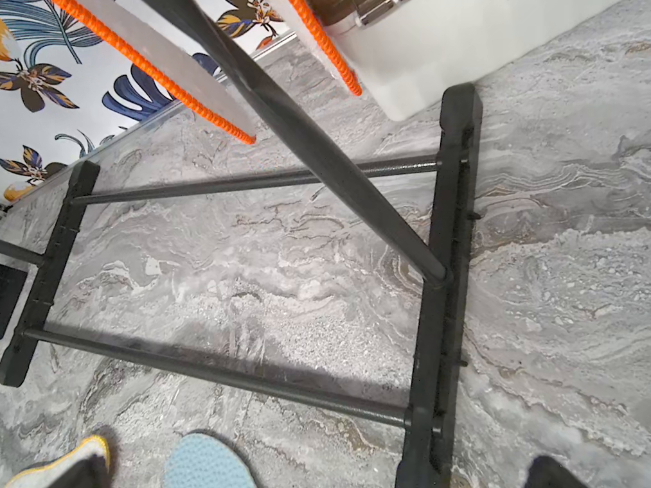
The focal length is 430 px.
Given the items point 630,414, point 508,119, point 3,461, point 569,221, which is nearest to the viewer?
point 630,414

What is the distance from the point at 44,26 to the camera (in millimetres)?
549

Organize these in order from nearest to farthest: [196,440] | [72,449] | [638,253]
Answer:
1. [638,253]
2. [196,440]
3. [72,449]

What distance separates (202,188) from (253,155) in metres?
0.074

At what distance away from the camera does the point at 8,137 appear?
2.330 ft

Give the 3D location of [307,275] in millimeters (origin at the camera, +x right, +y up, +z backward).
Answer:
(-18, -26, -399)

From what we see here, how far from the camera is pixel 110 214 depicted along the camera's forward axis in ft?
2.011

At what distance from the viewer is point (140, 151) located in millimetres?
630

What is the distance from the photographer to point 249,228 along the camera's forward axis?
458mm

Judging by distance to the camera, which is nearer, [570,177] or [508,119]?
[570,177]

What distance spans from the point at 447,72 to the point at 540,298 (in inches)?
7.16

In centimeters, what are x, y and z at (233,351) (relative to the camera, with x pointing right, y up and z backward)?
(-8.9, -9.5, -41.1)

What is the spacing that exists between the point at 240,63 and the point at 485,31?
0.835 feet

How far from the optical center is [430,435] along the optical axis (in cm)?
27.7

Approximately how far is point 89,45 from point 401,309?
1.772ft

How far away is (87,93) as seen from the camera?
0.647m

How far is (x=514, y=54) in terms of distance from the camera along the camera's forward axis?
35.5 cm

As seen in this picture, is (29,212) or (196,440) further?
(29,212)

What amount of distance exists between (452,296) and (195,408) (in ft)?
0.857

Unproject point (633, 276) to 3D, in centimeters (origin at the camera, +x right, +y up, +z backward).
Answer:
(19.1, -1.9, -27.1)

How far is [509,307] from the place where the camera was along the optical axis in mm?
302

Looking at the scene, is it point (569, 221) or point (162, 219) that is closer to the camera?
point (569, 221)
